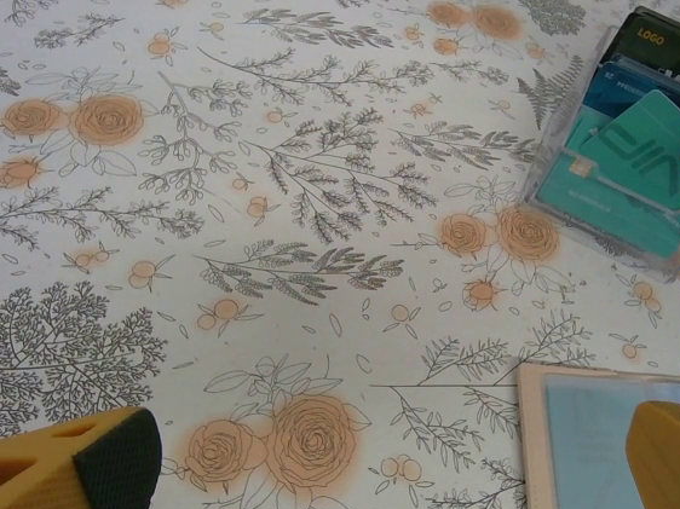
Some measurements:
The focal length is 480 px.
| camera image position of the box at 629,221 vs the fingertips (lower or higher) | higher |
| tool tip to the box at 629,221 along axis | 0.19 metres |
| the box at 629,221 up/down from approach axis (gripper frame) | 0.03 metres down |
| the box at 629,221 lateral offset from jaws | 0.14 metres right |
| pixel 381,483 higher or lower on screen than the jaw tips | lower |
